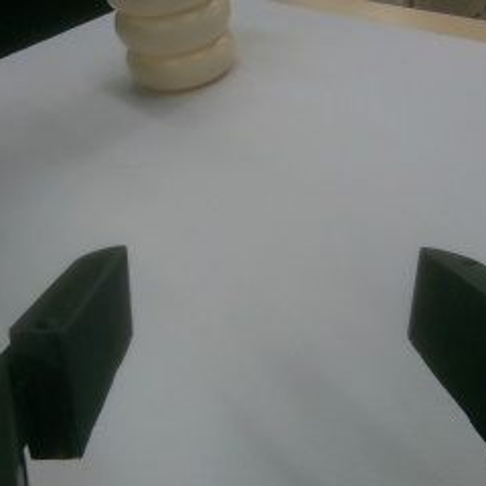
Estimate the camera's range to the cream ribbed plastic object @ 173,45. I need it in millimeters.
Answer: The cream ribbed plastic object @ 173,45 sits 367 mm from the camera.
